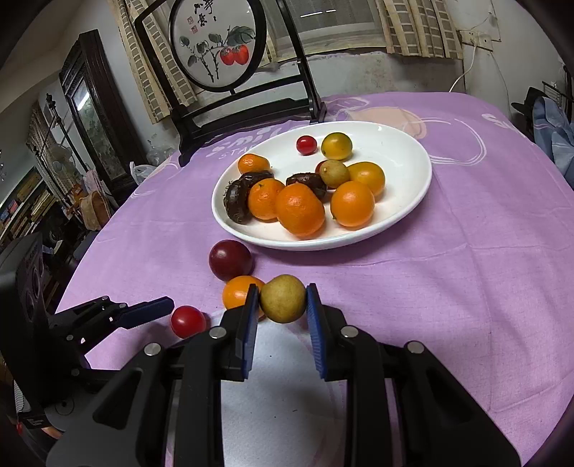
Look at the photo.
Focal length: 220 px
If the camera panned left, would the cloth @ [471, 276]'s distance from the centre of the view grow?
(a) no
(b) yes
(b) yes
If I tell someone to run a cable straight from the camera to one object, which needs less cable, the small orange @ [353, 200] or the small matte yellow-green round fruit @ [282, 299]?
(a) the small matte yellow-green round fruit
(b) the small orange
(a) the small matte yellow-green round fruit
